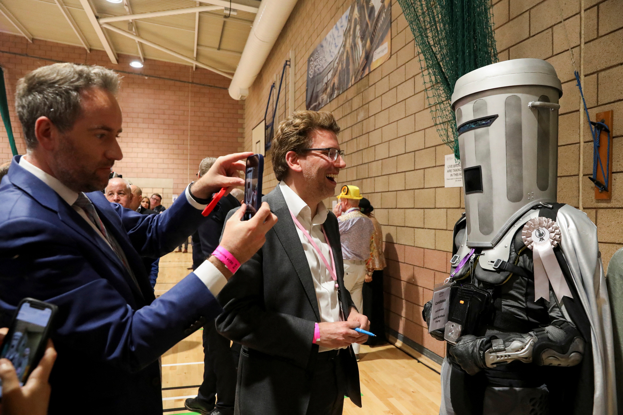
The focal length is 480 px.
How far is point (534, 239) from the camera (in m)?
1.410
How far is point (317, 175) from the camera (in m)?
1.606
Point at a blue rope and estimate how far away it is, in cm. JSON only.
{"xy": [595, 142], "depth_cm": 199.0}
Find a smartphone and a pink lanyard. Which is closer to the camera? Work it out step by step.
Smartphone: pixel (253, 185), depth ≈ 115.6 cm
Pink lanyard: pixel (318, 250), depth ≈ 154.5 cm
Compare the depths: 115.6 < 154.5
Answer: smartphone
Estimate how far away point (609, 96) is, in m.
2.011
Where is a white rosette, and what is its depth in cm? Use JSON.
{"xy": [545, 257], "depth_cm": 138.3}
